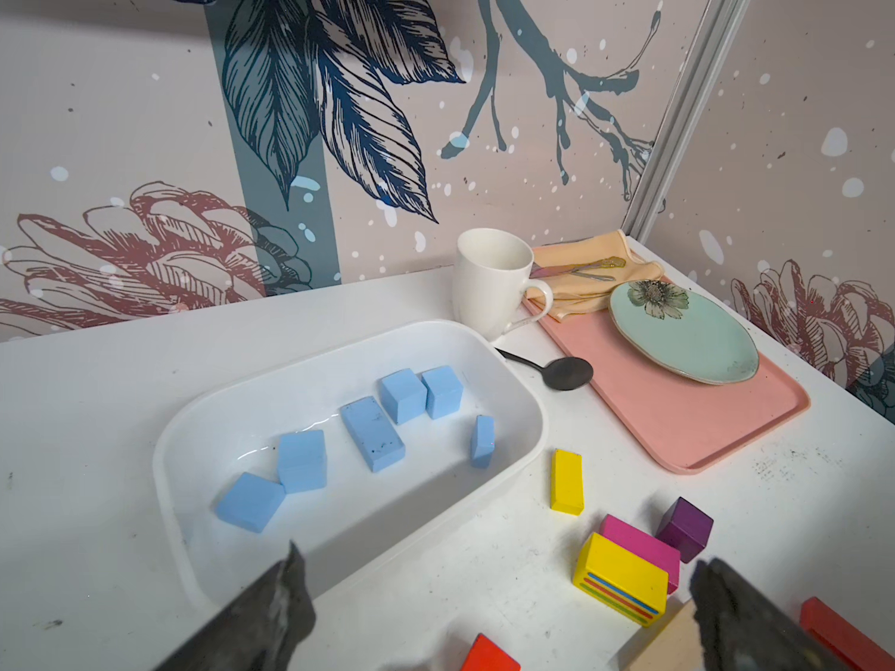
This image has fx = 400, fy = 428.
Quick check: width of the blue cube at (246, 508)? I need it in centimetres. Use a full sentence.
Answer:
Side to side, the width of the blue cube at (246, 508) is about 3.4 cm.
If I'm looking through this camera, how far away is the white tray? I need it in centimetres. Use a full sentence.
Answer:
The range from the camera to the white tray is 29.5 cm.
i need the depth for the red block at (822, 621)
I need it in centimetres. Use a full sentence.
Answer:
Measured from the camera, the red block at (822, 621) is 29.5 cm away.
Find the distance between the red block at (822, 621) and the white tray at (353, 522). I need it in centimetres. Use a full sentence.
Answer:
The segment joining the red block at (822, 621) and the white tray at (353, 522) has a length of 35.2 cm.
